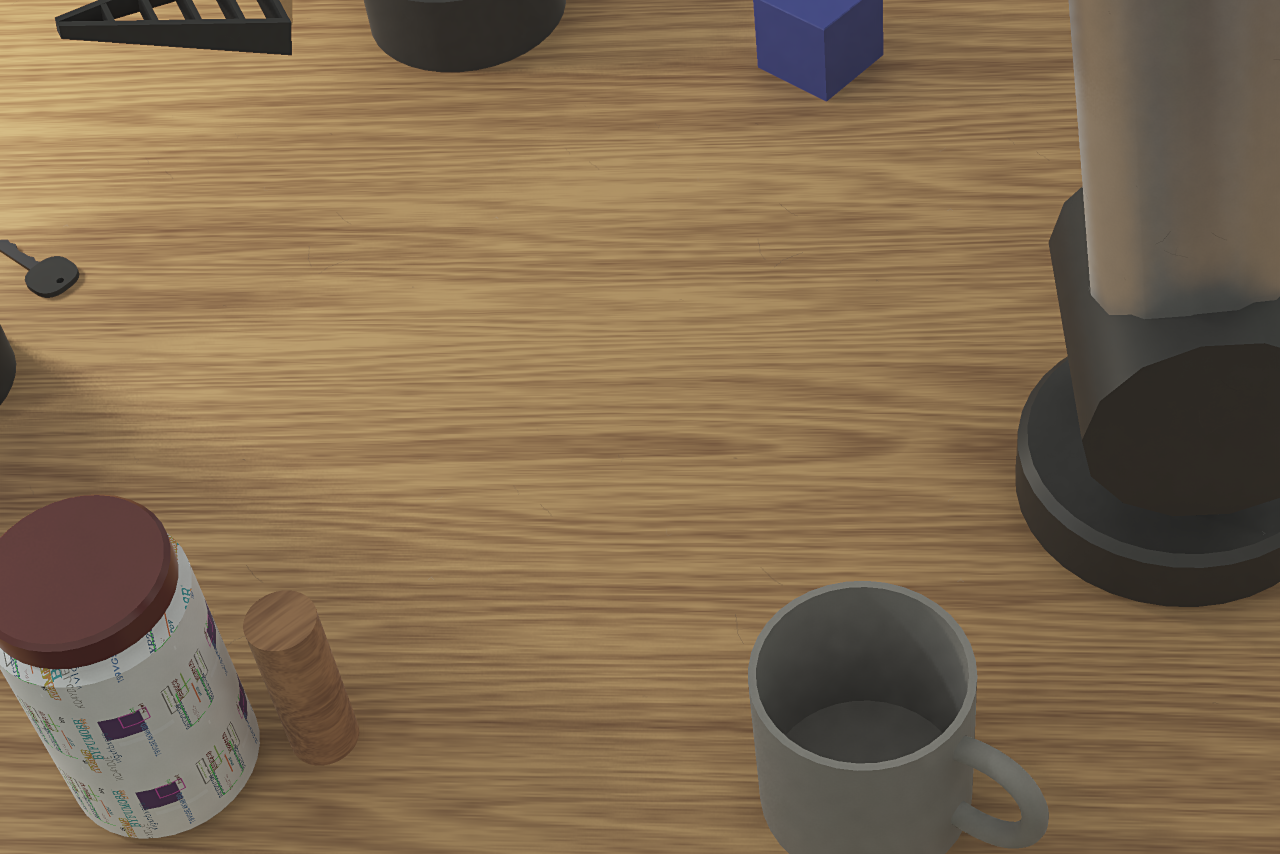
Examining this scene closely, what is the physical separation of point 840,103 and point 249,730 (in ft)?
1.550

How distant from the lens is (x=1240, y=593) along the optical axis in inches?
33.70

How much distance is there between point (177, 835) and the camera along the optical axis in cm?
83.9

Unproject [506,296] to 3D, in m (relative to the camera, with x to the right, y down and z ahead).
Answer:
(-0.066, -0.065, 1.026)

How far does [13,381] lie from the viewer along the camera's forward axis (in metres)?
1.021

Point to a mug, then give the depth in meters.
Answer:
(875,707), 0.842 meters

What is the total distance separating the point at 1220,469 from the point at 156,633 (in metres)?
0.414

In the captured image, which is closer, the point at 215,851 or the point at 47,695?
the point at 47,695

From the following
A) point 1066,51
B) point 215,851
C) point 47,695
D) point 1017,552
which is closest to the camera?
point 47,695

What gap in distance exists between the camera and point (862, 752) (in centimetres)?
82.9

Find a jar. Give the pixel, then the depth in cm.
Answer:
[122,666], 75.3 cm

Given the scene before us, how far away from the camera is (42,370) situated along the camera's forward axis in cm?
102.4

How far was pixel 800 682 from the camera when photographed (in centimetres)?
82.2

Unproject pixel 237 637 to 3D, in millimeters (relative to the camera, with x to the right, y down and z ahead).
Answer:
(-176, 92, 903)

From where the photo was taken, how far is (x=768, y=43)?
1.103 m

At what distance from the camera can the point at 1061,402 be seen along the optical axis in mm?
899

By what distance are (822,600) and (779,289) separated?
258 mm

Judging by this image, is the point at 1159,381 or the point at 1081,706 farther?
the point at 1081,706

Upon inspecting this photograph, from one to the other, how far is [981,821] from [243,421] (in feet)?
1.345
